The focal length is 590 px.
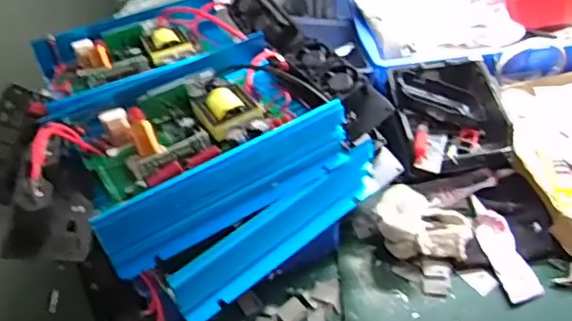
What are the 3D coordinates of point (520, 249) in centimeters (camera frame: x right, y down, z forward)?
(23.9, 9.1, 58.7)

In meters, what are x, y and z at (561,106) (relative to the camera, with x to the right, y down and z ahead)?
(0.335, -0.066, 0.687)

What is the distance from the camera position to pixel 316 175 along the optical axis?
52.3cm

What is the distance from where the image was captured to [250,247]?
514 millimetres

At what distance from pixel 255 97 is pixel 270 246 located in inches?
5.41

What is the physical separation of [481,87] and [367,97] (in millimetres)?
204

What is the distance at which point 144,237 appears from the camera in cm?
46.1

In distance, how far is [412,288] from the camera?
1.899 ft

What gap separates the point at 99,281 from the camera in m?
0.53

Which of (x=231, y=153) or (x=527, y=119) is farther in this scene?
(x=527, y=119)

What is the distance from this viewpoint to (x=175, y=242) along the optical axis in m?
0.47

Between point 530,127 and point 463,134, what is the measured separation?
0.09m

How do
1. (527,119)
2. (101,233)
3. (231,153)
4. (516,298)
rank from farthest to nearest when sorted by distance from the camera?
(527,119) > (516,298) > (231,153) > (101,233)

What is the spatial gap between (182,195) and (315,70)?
17.8 cm

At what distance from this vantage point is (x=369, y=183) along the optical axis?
58.2 centimetres

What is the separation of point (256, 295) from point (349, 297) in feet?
0.30

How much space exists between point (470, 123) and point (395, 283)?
0.21m

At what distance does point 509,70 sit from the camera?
28.52 inches

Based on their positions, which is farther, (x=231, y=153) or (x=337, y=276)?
(x=337, y=276)

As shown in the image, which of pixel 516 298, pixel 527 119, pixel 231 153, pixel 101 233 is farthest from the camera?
pixel 527 119

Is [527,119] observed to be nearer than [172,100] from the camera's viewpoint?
No

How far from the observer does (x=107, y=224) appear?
0.44 meters

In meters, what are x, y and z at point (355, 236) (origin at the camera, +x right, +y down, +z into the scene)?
(0.074, 0.081, 0.627)
